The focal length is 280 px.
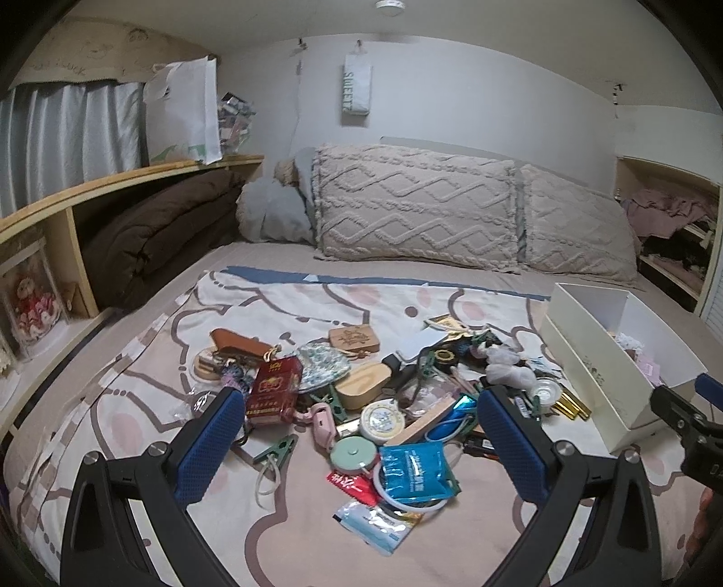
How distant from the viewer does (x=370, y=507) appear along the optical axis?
211 mm

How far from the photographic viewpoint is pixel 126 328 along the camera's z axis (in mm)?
415

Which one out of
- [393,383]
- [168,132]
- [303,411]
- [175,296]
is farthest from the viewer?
[168,132]

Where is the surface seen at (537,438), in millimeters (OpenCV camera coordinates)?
(57, 41, 68)

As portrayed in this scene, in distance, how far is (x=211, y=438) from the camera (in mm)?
77

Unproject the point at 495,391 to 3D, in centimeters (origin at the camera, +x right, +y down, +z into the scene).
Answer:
(5.4, 3.3, 9.8)

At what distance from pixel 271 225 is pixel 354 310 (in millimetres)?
513

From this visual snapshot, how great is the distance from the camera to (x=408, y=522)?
19.6cm

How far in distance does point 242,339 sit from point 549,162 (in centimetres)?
151.2

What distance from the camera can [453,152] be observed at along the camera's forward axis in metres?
1.06

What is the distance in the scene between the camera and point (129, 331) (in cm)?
41.0

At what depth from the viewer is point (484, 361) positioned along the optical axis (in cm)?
39.5

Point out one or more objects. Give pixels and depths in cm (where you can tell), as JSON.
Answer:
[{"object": "red cigarette pack", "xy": [274, 391], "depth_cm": 29.0}, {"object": "brown duvet", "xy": [149, 239], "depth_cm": 47.5}, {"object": "blue packet", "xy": [414, 465], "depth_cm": 23.2}, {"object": "patterned blanket", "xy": [371, 303], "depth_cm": 53.5}, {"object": "round tin", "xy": [382, 416], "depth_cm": 29.5}, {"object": "wooden shelf", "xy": [91, 190]}]

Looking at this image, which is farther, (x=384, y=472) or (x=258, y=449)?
(x=258, y=449)

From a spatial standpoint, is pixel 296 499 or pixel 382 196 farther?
pixel 382 196

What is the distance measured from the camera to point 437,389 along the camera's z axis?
33.4cm

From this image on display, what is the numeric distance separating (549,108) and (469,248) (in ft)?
3.33

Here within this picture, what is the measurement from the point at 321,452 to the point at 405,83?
4.441 ft
